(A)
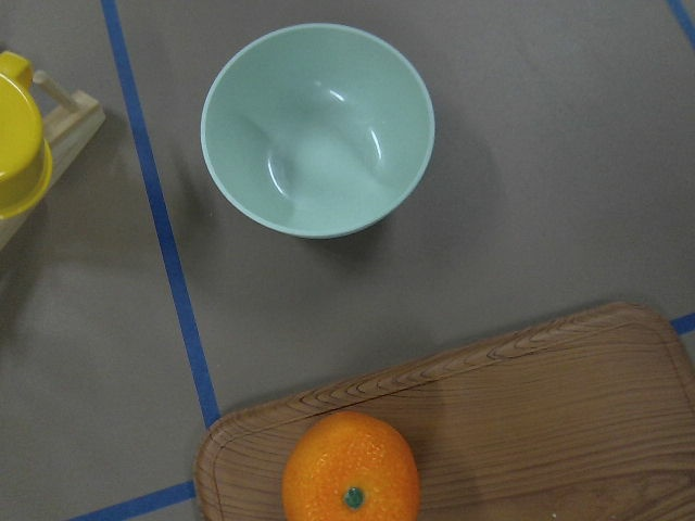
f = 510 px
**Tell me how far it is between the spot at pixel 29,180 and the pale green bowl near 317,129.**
6.9 inches.

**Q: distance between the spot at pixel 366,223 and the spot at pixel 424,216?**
2.9 inches.

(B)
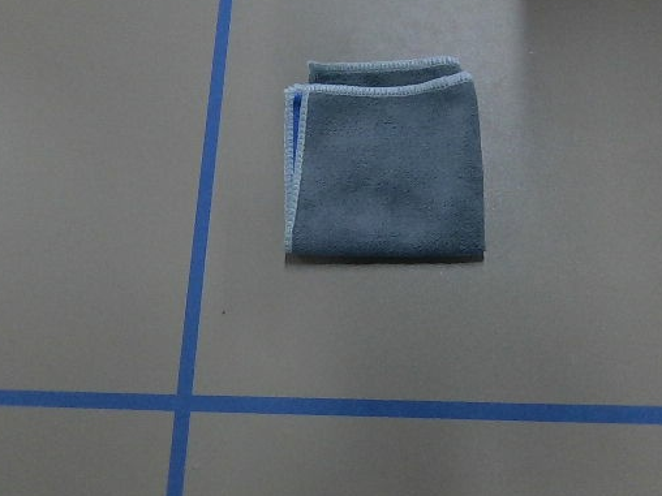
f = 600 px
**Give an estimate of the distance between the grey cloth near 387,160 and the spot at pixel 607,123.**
5.6 inches.

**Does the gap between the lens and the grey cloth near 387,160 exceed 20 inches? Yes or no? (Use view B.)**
No.

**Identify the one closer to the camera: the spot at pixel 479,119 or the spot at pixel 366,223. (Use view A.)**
The spot at pixel 366,223.

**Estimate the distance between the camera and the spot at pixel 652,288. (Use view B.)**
14.0 inches.

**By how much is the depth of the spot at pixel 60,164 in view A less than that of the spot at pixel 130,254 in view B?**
3.0 inches.

